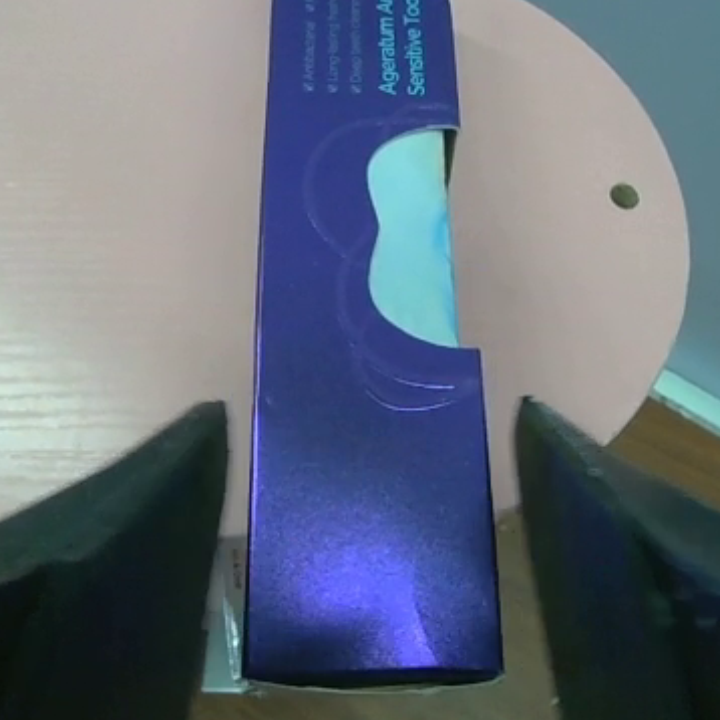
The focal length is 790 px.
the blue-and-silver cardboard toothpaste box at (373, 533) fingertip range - 2.8 centimetres
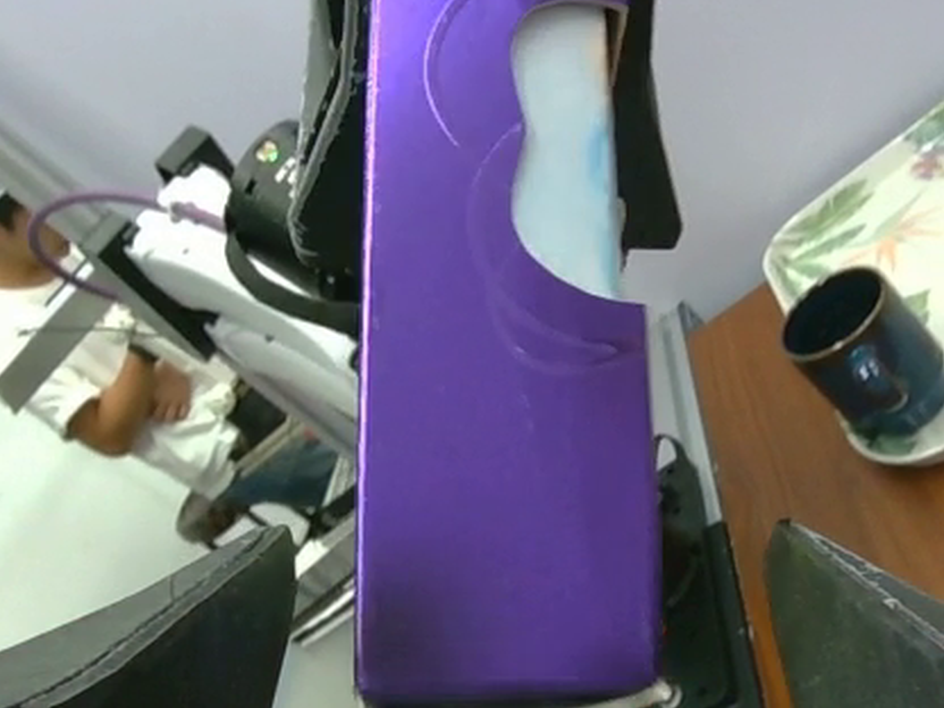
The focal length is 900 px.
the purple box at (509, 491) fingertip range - 3.6 centimetres
